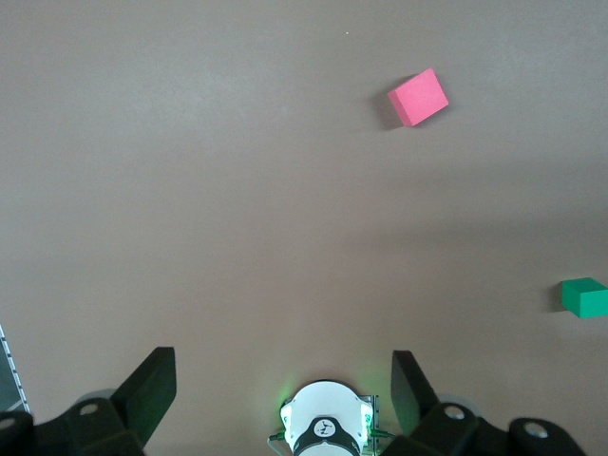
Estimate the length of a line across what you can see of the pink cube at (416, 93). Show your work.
Physical span ≈ 5.9 cm
Endpoints: (409, 80), (428, 116)
Span in pixels = sqrt((428 - 409)^2 + (116 - 80)^2) = 41 px
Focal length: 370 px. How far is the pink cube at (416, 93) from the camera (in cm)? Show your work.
Depth = focal length * physical span / span in pixels = 370 * 5.9 / 41 = 53.2 cm
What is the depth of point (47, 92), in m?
0.609
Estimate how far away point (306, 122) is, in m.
0.607
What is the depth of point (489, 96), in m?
0.584
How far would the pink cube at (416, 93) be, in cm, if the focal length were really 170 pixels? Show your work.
Depth = focal length * physical span / span in pixels = 170 * 5.9 / 41 = 24.5 cm
